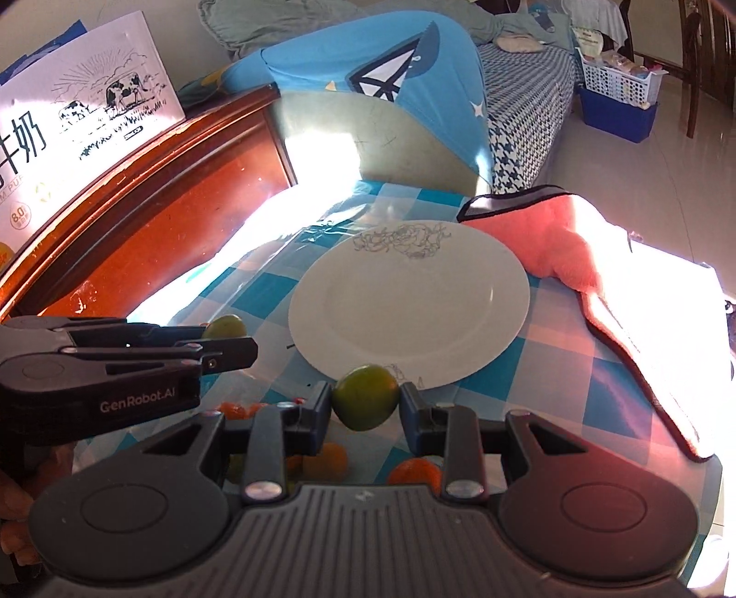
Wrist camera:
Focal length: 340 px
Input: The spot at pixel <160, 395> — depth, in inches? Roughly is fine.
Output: 4 in
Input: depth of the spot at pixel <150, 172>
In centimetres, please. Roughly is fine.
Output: 32 cm
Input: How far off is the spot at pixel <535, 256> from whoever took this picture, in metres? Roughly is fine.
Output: 0.28 m
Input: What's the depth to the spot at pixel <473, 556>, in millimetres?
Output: 39 mm
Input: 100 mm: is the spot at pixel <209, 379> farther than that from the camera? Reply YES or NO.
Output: YES
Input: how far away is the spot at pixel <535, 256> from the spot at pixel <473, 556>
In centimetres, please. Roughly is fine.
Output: 30 cm
